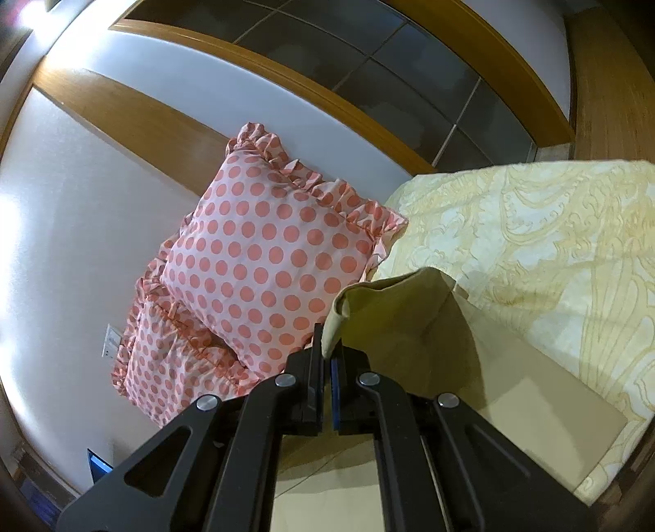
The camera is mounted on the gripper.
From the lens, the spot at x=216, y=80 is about 50.9 centimetres away.
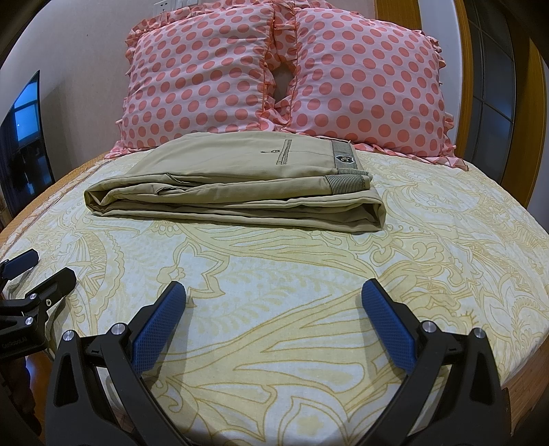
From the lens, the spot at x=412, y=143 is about 36.0 centimetres away.
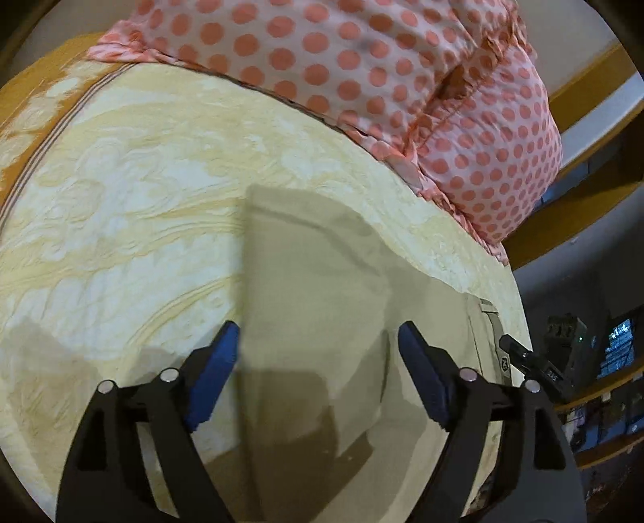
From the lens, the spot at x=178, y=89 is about 16.6 centimetres away.
